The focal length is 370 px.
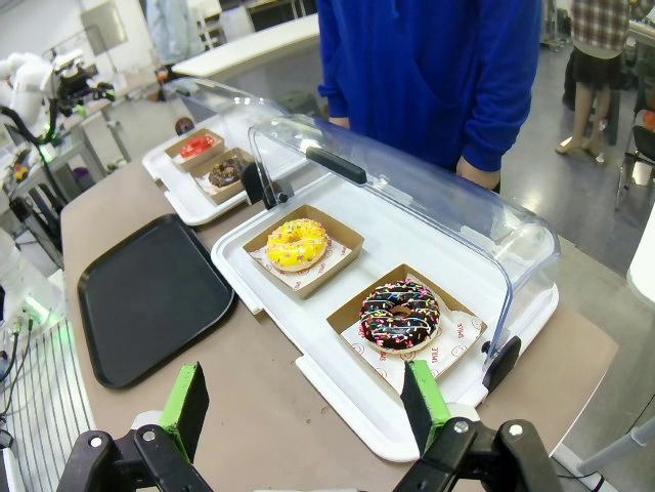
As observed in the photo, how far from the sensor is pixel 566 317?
40.3cm

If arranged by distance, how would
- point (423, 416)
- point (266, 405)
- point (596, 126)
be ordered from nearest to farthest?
point (423, 416)
point (266, 405)
point (596, 126)

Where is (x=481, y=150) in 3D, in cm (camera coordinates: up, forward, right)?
(16.9, 55.6, 25.2)

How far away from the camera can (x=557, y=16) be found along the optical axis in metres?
2.845

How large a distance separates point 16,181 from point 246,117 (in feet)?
5.148

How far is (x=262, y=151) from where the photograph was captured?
0.577 meters

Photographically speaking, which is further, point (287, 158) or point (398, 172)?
point (287, 158)

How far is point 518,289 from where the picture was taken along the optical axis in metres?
0.272

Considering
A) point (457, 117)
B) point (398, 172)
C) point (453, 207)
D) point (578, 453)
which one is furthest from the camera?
point (578, 453)

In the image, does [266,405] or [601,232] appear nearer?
[266,405]

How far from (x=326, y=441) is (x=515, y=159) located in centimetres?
204.3

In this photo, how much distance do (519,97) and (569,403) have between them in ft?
1.375

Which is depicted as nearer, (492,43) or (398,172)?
(398,172)

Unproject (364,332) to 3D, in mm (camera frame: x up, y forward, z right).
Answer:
(-92, 422, 43)

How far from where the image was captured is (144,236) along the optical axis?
706 millimetres

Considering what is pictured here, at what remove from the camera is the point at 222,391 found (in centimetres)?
43.5

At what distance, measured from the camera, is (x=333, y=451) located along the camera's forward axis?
0.359m

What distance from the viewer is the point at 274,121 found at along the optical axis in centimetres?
52.3

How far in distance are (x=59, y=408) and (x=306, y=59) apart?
1.951 meters

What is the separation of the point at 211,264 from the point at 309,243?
0.597ft

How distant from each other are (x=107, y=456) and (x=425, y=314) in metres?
0.380

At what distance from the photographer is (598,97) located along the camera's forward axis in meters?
1.583

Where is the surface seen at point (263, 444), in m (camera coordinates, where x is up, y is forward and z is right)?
(-0.216, 0.378, -0.073)
